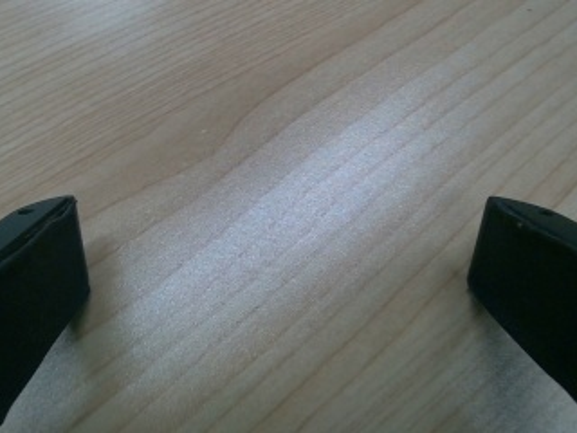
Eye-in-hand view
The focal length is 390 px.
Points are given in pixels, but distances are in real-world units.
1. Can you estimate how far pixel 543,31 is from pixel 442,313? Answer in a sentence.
The real-world distance between pixel 442,313 and pixel 543,31 is approximately 10.6 cm.
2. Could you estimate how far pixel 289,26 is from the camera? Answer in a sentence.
Measured from the camera, pixel 289,26 is 13.1 cm away.
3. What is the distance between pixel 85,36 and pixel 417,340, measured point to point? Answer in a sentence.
The 3D distance between pixel 85,36 and pixel 417,340 comes to 13.3 cm.
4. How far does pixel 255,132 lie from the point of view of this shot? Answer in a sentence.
The range from the camera to pixel 255,132 is 11.3 cm.
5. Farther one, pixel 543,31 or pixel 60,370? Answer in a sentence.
Seen from the camera, of pixel 543,31 and pixel 60,370 the further one is pixel 543,31.
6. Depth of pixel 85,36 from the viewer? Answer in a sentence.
The picture puts pixel 85,36 at a depth of 12.2 cm.
